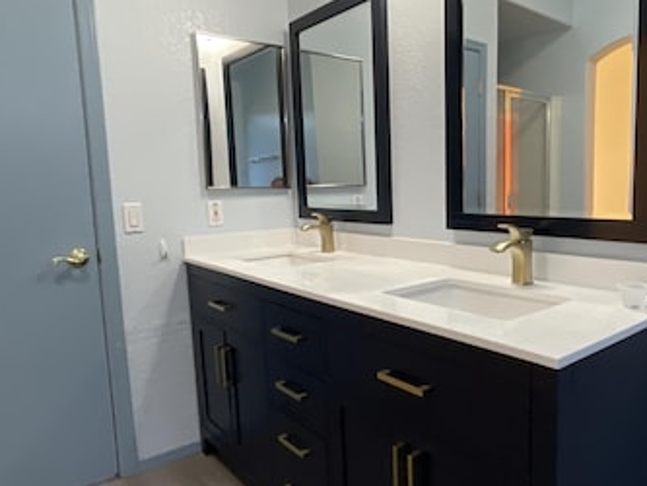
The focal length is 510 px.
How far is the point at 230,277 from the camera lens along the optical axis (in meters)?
1.95

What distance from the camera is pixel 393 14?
185 centimetres

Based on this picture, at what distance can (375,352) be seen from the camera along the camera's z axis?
4.04ft

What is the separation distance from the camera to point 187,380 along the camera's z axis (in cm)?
239

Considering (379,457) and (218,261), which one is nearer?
(379,457)

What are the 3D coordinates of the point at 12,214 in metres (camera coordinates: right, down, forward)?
(-1.05, -0.10, 2.01)

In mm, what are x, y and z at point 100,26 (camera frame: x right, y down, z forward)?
(-808, -814, 2095)

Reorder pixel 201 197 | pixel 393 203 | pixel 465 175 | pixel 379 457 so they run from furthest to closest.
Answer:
pixel 201 197
pixel 393 203
pixel 465 175
pixel 379 457

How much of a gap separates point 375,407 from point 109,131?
5.04ft

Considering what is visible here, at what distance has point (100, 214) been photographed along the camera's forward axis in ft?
7.04

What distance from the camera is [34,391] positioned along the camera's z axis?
2.10m

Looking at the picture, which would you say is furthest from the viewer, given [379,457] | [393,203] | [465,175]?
[393,203]

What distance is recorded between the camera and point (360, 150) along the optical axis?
6.85 feet

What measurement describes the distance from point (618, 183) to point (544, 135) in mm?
276

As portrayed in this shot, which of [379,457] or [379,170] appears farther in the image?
[379,170]

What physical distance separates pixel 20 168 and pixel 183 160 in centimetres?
56

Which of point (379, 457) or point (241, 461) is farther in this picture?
point (241, 461)

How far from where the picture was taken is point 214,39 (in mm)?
2305

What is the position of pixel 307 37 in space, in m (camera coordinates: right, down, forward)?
(-0.05, -0.91, 2.32)

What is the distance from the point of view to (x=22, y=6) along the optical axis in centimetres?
196

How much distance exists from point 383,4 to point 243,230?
3.84 ft

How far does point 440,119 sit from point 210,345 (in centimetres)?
129

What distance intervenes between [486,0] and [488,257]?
0.79m
